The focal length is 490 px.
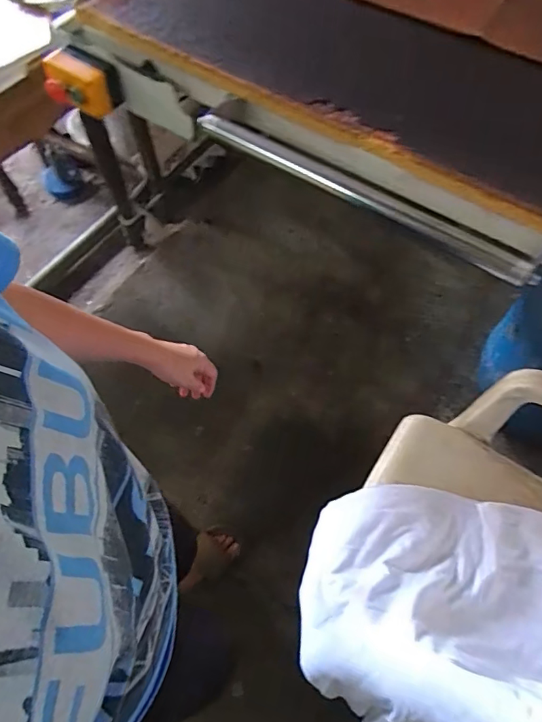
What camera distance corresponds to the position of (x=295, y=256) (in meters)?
1.735

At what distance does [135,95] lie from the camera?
0.866 metres

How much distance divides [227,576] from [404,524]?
19.93 inches

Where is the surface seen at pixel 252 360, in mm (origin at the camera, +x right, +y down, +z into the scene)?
(-56, -3, 1508)

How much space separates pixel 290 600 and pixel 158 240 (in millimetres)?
1263

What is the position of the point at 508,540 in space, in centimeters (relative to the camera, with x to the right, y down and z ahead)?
(42.0, 31.7, 86.2)

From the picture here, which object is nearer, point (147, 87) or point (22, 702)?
point (22, 702)

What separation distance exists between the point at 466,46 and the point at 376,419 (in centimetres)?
90.7

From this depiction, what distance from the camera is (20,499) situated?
9.70 inches

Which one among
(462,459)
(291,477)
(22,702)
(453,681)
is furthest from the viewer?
(291,477)

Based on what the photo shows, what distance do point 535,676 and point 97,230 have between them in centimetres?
171.6

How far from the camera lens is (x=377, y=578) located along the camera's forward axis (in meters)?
0.764

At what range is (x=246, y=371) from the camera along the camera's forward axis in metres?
1.497

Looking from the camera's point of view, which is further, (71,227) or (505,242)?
(71,227)

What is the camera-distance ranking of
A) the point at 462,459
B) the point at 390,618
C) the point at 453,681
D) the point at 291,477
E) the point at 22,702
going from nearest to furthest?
the point at 22,702 → the point at 453,681 → the point at 390,618 → the point at 462,459 → the point at 291,477

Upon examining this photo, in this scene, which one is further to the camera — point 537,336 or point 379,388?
point 379,388

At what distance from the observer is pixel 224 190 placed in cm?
184.6

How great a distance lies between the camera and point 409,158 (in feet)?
2.259

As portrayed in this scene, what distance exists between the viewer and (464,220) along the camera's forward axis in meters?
0.713

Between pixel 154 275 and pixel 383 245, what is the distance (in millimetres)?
799

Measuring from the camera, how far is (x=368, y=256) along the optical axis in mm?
1702

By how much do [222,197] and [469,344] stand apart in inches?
40.50

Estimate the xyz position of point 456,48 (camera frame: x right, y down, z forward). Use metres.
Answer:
(0.324, -0.547, 0.853)
